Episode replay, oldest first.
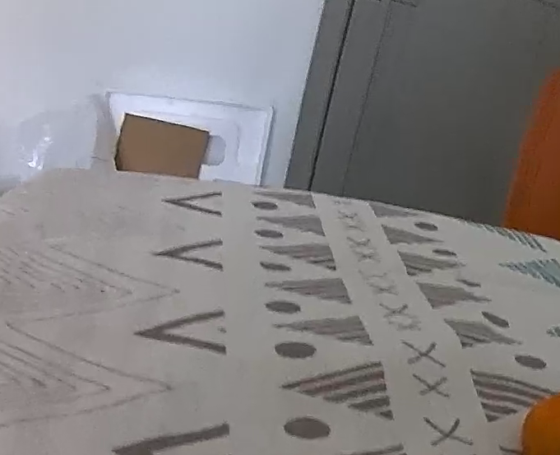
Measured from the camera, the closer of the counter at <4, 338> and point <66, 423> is point <66, 423>.
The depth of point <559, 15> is one hundred fifty-six centimetres.
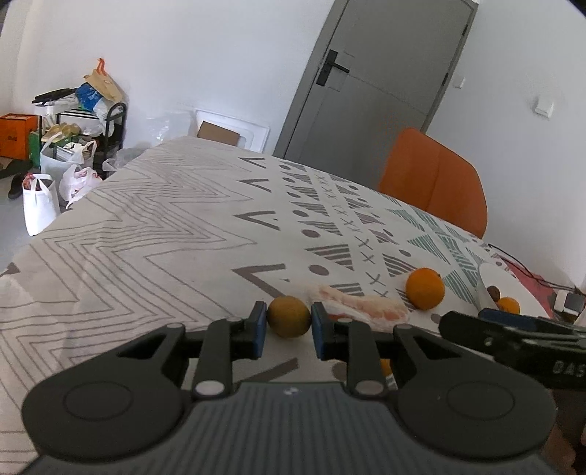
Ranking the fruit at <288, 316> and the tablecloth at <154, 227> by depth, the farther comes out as the tablecloth.
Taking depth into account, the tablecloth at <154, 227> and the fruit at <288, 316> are fourteen centimetres apart.
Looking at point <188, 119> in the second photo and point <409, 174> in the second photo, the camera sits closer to point <409, 174> in the second photo.
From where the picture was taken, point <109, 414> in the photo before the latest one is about twenty-three centimetres away.
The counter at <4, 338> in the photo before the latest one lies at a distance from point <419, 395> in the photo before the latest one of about twenty centimetres.
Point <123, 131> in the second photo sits one hundred forty-three centimetres from the camera.
